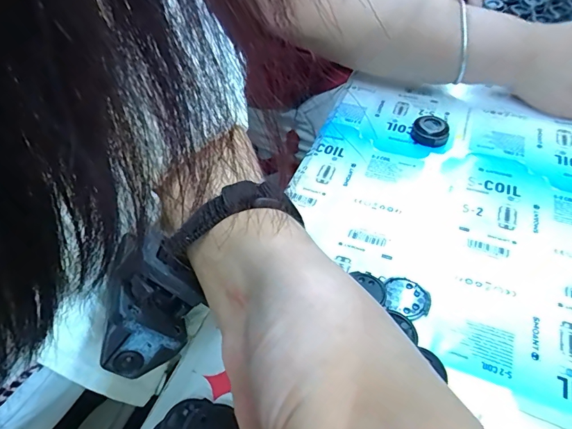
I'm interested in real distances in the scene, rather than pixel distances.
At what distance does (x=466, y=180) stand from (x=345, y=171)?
94 mm

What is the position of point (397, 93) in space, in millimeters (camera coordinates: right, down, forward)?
(110, -120, 410)

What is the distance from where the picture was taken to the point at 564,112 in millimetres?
372

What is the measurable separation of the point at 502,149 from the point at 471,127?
35 millimetres

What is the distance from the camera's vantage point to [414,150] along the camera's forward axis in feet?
1.152

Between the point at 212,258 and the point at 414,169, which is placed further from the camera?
the point at 414,169

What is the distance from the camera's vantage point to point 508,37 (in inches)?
15.63

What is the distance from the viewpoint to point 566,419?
0.212 meters

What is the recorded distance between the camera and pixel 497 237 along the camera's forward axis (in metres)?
0.290

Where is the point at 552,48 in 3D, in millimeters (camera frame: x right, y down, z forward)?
(242, -151, 381)

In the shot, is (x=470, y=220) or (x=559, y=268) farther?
(x=470, y=220)

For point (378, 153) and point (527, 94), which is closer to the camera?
point (378, 153)

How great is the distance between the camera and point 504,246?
11.12 inches

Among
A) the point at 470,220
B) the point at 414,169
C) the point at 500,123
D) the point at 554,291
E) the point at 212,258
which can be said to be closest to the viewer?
the point at 212,258

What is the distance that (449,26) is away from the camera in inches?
13.87

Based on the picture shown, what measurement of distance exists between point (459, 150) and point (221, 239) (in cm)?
26.5

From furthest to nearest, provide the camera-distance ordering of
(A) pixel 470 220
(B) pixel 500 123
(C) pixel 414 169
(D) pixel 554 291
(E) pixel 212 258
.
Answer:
(B) pixel 500 123, (C) pixel 414 169, (A) pixel 470 220, (D) pixel 554 291, (E) pixel 212 258

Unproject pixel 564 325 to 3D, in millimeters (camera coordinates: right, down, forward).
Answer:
(161, 64, 242)

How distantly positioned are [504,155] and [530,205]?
5.7 cm

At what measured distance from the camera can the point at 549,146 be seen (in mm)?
353

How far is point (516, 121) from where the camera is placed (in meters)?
0.373

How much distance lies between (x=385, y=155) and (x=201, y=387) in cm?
23.0

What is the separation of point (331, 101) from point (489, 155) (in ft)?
1.074
